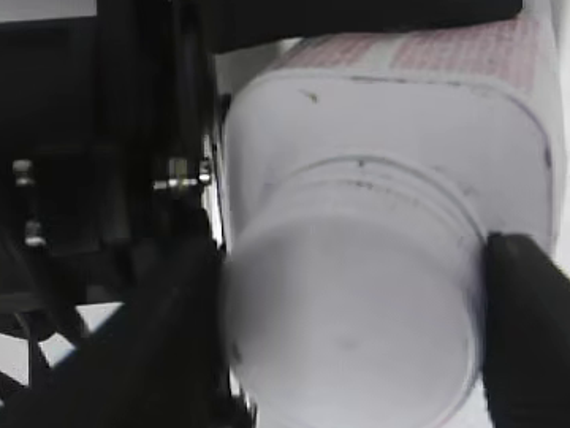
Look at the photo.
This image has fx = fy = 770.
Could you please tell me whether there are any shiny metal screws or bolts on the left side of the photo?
Yes, there are a few shiny metal screws or bolts on the left side.

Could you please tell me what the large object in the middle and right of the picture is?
It is a white bottle or container with a round lid.

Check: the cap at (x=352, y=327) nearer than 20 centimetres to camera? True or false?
True.

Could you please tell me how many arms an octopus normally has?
Eight arms.

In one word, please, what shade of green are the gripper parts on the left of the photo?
Black

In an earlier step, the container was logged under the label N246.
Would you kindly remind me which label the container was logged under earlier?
It was N246.

